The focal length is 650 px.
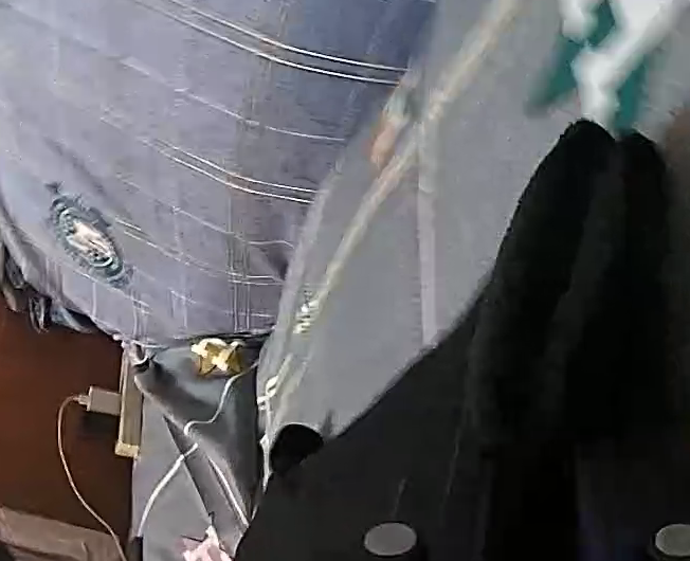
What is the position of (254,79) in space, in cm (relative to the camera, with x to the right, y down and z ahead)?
(-8.2, -16.5, 52.9)

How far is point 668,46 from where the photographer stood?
0.152 meters

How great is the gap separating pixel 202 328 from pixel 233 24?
18.33 inches

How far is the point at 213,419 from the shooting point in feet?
2.624

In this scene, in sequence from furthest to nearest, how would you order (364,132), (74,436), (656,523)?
1. (74,436)
2. (364,132)
3. (656,523)

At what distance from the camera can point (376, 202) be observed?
0.406 metres

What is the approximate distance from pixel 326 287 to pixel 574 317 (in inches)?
14.80

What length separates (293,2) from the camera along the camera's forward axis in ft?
1.514

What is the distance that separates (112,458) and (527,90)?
3.098ft

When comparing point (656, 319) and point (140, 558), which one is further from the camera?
point (140, 558)

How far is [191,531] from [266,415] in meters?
0.189

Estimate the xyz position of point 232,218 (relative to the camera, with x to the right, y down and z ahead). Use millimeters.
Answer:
(-119, -62, 674)

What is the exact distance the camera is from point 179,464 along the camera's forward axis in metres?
0.817

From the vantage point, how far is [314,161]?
0.585m

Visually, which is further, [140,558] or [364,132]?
[140,558]

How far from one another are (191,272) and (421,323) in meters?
0.532

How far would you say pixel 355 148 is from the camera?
531mm

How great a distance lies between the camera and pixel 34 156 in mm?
730

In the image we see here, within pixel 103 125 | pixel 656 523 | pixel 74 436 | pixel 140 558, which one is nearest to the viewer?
pixel 656 523

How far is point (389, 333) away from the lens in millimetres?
332

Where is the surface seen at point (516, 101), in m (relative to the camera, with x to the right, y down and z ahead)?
(0.064, -0.068, 0.235)

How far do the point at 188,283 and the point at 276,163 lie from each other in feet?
0.854

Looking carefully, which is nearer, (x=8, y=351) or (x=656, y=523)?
(x=656, y=523)
